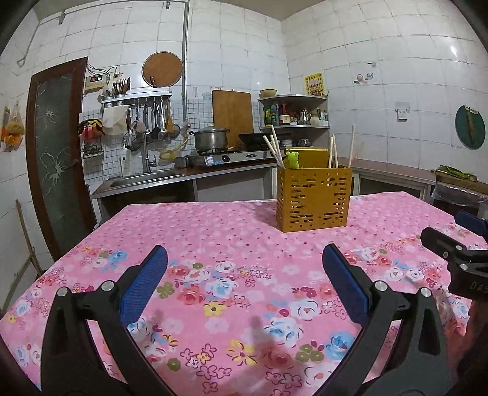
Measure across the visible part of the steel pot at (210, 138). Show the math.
Physical span ≈ 23.4 cm
Opposite edges: (194, 140), (227, 136)
Apparent span = sqrt((227 - 194)^2 + (140 - 136)^2) = 33 px
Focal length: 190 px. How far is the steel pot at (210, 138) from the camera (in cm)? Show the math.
Distance from the camera = focal length * physical span / apparent span = 190 * 23.4 / 33 = 134.7 cm
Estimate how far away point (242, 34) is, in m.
1.56
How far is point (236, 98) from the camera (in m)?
1.70
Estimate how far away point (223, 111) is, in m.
1.65
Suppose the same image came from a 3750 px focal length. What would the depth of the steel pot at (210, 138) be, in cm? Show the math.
Distance from the camera = focal length * physical span / apparent span = 3750 * 23.4 / 33 = 2659.1 cm
